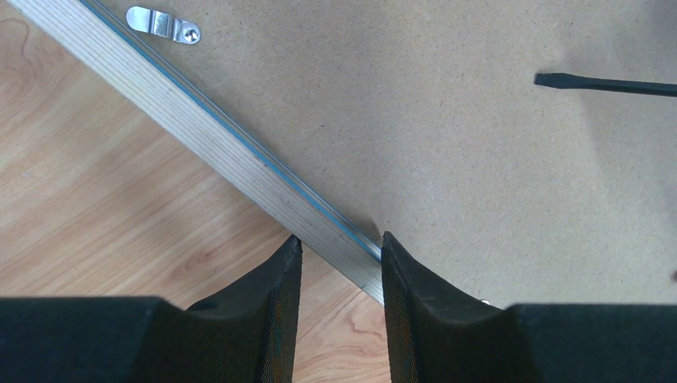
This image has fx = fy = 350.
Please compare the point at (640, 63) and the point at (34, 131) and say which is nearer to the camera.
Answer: The point at (34, 131)
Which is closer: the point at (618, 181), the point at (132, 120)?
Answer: The point at (132, 120)
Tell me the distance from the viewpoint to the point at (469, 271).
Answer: 172 mm
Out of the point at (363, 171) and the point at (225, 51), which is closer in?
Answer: The point at (225, 51)
